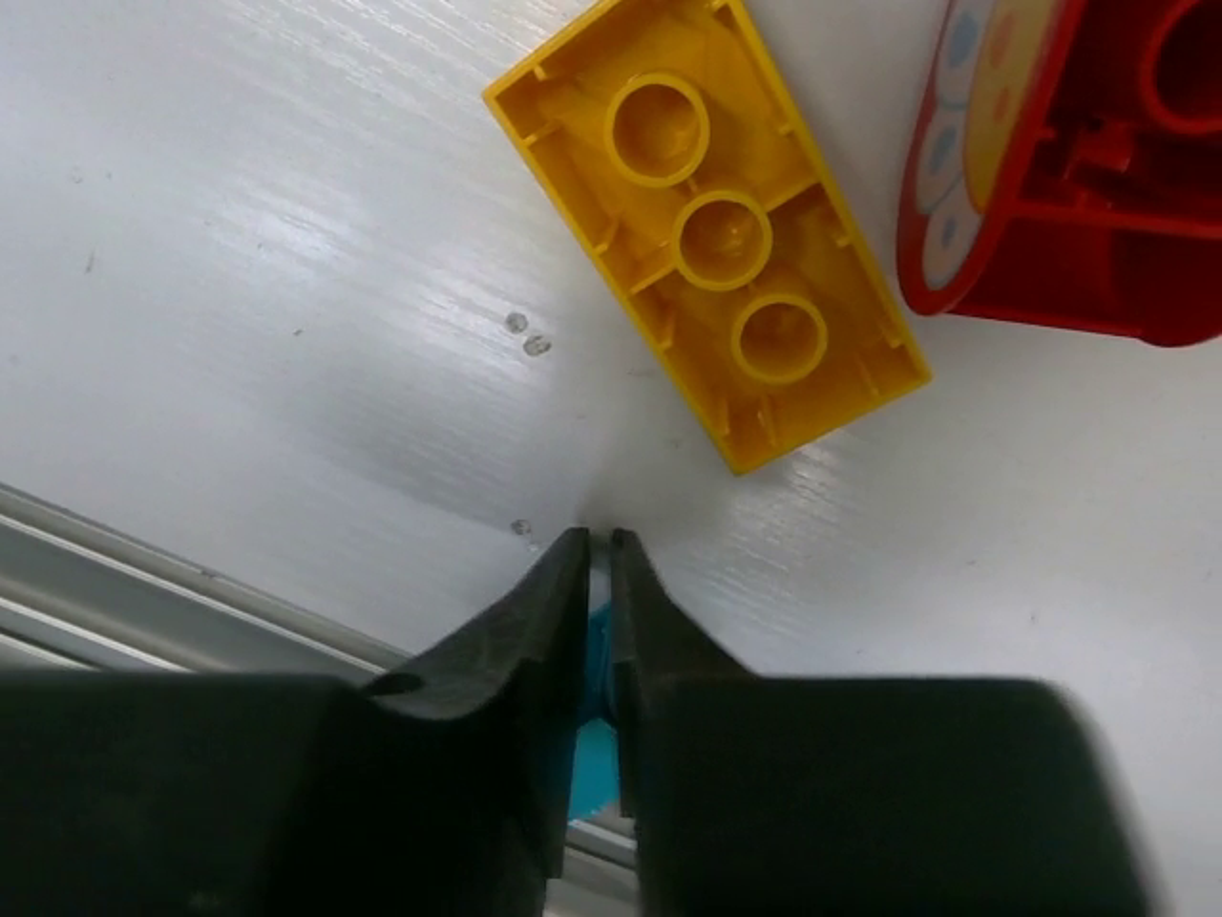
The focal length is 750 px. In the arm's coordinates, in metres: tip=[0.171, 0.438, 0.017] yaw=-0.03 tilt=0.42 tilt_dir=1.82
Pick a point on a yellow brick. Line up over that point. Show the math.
Yellow brick: pixel (707, 335)
Where the gripper would land: (599, 546)
Gap right in the image ≈ 0.019 m
Gap up in the image ≈ 0.051 m
Image right, in the arm's axes = (cos(yaw), sin(yaw)) = (cos(-0.03), sin(-0.03)) = (1.000, -0.030)
Image up, in the arm's axes = (-sin(yaw), cos(yaw)) = (0.030, 1.000)
Move = gap right × image right + gap up × image up = 0.019 × (1.000, -0.030) + 0.051 × (0.030, 1.000) = (0.021, 0.050) m
New position = tip + move = (0.171, 0.438) + (0.021, 0.050) = (0.192, 0.488) m
Distance to move = √(0.021² + 0.050²) = 0.054 m
Lined up already (within 0.02 m)? 0.054 ≥ 0.02, so no
